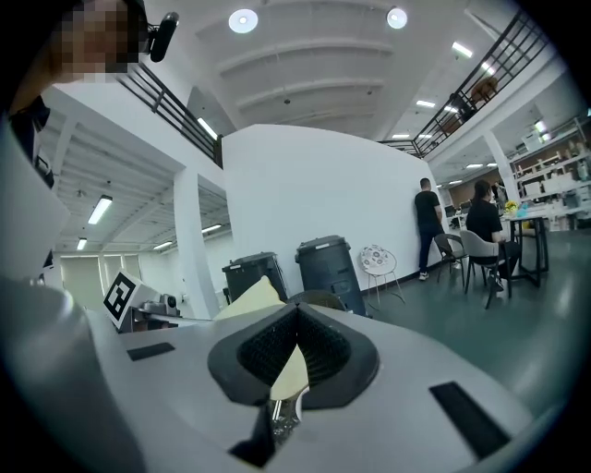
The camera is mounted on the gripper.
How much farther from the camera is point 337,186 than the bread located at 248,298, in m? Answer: 1.95 m
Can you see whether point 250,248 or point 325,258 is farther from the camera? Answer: Point 250,248
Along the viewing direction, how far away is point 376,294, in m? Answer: 1.88 m
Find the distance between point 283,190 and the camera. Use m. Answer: 2.19 m
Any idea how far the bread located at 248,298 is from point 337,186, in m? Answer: 2.25 m
